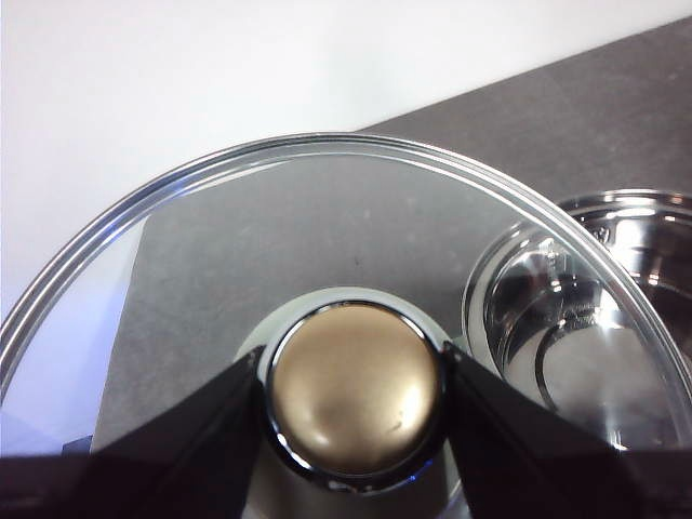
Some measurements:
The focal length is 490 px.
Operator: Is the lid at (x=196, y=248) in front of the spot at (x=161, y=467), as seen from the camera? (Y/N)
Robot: N.
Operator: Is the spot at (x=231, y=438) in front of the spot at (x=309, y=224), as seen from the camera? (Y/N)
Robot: Y.
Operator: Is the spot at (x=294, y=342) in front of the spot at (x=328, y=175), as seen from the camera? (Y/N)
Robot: Y.
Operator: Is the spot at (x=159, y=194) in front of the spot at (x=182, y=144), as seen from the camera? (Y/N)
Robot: Y.
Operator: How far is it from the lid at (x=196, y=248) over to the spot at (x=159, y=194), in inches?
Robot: 24.6 inches.
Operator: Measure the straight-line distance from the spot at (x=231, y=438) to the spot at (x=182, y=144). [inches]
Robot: 30.1 inches.
